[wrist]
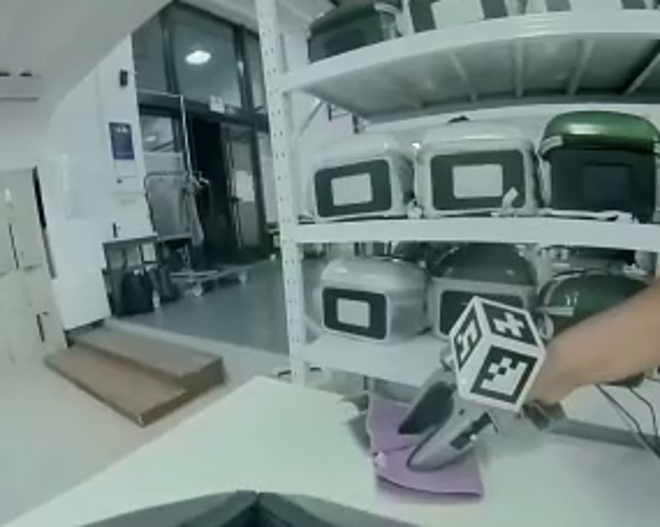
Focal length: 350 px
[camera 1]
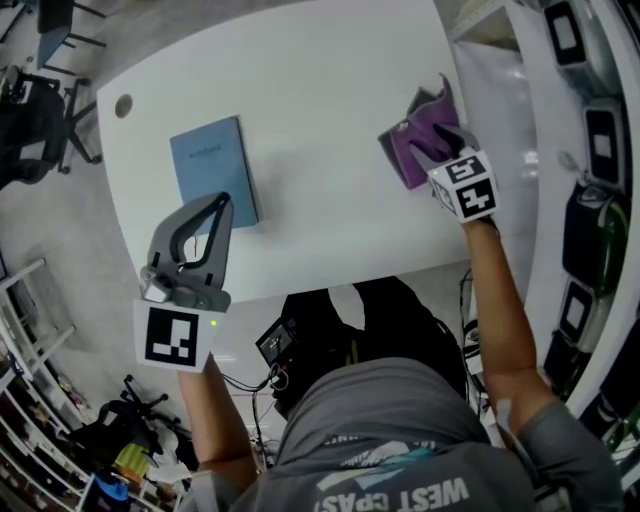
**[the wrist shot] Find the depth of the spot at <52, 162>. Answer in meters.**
2.74

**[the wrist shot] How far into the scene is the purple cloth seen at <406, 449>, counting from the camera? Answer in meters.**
0.40

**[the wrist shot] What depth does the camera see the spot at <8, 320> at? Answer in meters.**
2.17

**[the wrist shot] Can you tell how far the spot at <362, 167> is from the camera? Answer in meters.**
0.99

